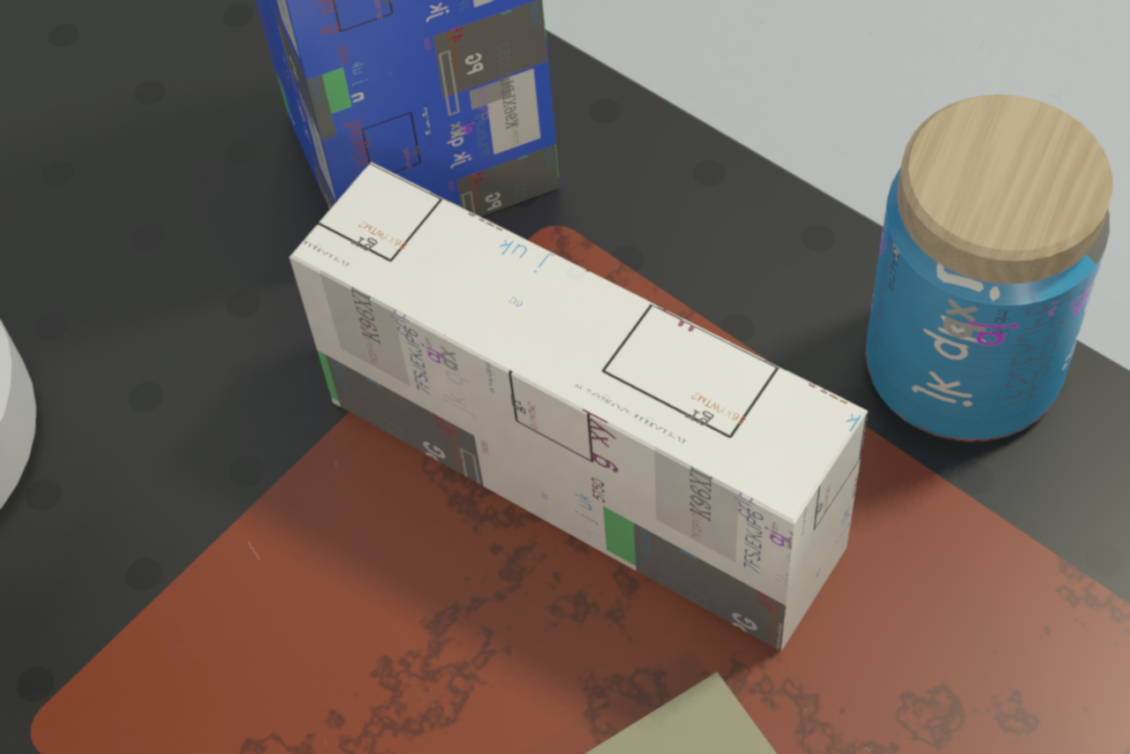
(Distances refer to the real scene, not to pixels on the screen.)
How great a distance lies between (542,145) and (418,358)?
4.60 inches

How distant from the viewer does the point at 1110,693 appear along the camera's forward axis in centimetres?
56.8

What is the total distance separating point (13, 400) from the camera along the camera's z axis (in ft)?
2.00

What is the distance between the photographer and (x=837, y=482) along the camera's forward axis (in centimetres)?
53.5

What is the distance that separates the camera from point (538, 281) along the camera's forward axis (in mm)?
554

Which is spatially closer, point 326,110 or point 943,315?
point 943,315

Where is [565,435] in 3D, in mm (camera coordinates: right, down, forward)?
(0, 16, 549)

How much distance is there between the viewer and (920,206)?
1.766 ft

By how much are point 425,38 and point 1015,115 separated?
17.5 cm

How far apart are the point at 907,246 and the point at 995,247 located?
0.100 feet

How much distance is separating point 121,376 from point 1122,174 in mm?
1055

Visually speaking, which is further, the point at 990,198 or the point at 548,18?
the point at 548,18

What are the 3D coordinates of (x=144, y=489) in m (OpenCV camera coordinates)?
(-0.134, 0.036, 0.621)

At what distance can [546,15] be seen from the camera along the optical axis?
1.63 meters

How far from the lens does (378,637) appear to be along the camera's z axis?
1.934 ft

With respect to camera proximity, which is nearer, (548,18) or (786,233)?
(786,233)

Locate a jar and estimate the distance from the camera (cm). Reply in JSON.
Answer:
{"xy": [987, 266], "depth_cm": 53.3}

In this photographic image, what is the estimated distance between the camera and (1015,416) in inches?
23.55
